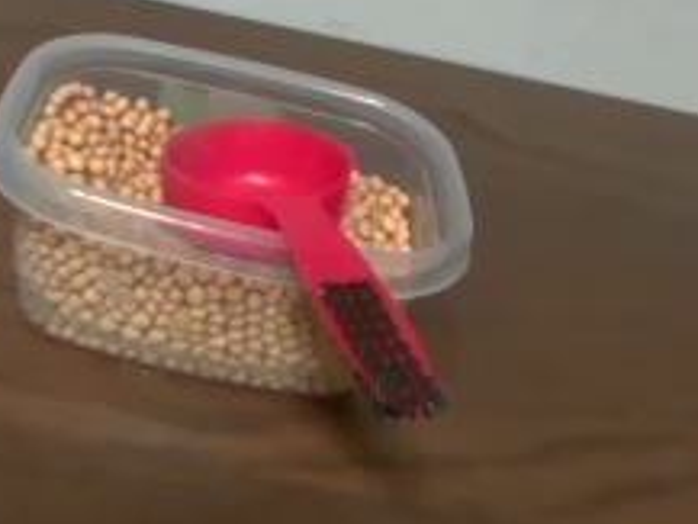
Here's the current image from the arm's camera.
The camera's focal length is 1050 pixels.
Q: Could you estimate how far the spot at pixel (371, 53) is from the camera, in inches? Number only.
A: 24.5
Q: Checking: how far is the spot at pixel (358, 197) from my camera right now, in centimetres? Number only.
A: 38.5
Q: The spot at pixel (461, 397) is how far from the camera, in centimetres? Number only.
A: 38.8
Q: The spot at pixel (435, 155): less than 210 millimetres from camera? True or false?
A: False.
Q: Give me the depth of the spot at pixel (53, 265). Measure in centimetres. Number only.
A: 32.4
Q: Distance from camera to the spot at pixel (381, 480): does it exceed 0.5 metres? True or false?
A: False.
